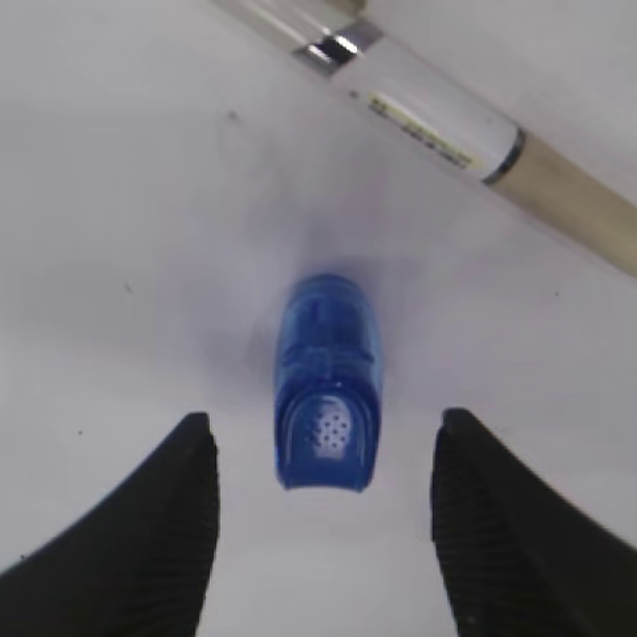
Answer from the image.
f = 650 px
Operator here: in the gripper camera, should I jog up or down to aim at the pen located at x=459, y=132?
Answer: up
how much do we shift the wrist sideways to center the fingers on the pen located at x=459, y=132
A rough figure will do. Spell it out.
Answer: twenty-five millimetres to the right
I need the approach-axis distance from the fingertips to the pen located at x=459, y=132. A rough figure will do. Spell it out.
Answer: seventeen millimetres
